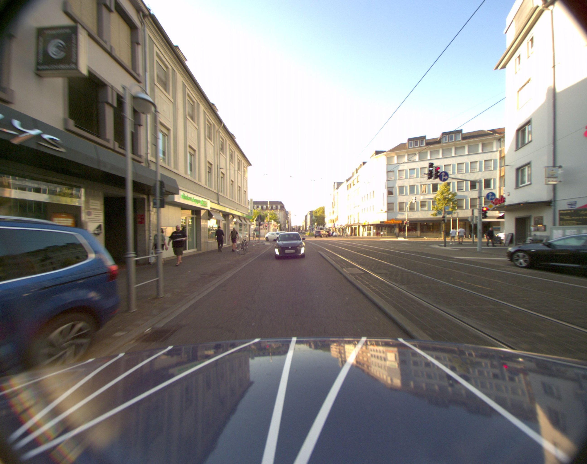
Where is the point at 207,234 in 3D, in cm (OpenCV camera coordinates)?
(-658, -1, 1554)

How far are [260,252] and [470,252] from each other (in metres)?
15.5

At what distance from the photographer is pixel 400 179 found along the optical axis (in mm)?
38945

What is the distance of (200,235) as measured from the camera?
14561mm

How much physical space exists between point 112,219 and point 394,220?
39.2 m

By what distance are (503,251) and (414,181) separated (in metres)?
26.9

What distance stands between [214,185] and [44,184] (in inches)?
443

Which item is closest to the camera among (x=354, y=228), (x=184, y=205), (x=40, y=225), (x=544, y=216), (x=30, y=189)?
(x=30, y=189)

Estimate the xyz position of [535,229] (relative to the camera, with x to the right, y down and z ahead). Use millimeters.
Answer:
(16714, -362, 14290)

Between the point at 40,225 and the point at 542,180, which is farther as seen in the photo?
the point at 542,180

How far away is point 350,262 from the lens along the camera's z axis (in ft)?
33.4

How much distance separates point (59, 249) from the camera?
240cm

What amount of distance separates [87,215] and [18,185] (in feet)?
4.93

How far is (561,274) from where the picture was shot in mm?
7689

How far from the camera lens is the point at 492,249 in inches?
634

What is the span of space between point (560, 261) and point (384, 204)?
35229 millimetres

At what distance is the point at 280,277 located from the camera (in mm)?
7509

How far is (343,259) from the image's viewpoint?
11.0m

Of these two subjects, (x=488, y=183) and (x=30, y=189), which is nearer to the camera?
(x=30, y=189)

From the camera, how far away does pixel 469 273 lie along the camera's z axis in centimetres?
731

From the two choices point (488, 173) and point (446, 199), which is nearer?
point (446, 199)

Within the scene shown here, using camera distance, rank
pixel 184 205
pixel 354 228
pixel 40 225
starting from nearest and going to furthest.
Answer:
1. pixel 40 225
2. pixel 184 205
3. pixel 354 228

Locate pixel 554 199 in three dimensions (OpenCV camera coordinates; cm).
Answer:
(1640, -218, 1300)
